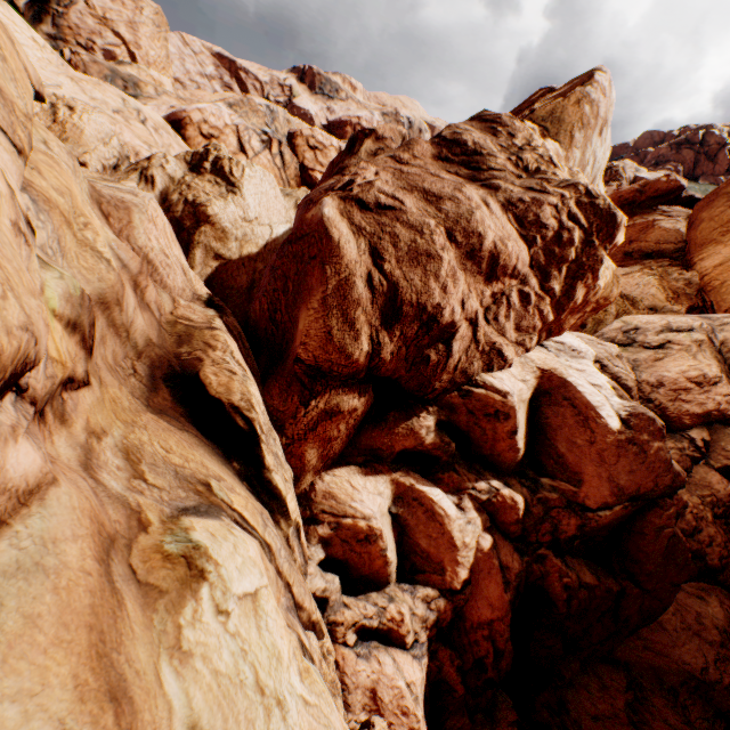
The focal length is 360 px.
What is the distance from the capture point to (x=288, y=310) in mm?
14055

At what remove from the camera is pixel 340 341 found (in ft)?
39.8

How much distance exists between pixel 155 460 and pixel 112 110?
3472cm

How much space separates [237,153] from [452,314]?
128ft

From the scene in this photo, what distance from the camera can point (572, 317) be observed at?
648 inches

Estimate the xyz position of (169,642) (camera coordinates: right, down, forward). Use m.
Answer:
(-2.45, 3.48, 4.57)

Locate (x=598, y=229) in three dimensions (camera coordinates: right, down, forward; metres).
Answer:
(10.00, -5.79, 15.64)

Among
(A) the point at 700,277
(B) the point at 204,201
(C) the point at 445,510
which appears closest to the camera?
(C) the point at 445,510

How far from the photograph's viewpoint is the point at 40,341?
11.5 feet

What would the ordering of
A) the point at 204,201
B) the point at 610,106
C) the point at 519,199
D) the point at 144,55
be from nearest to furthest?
the point at 519,199 → the point at 204,201 → the point at 610,106 → the point at 144,55

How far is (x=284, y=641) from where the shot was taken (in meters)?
5.70

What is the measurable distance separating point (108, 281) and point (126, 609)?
7736 mm

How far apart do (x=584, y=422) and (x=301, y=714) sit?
11953 millimetres

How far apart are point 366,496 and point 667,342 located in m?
19.8

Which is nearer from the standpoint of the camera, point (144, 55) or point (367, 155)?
point (367, 155)

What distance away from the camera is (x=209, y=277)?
21.0 m

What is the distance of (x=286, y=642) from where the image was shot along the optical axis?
5.73 meters

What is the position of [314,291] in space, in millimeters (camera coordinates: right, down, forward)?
(-1722, -2496, 12383)

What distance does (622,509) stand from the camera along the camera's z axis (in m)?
12.5

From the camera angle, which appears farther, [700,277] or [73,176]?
[700,277]

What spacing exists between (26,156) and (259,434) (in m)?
7.59

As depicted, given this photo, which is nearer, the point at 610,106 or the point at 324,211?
the point at 324,211

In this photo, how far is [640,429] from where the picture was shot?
12.4m
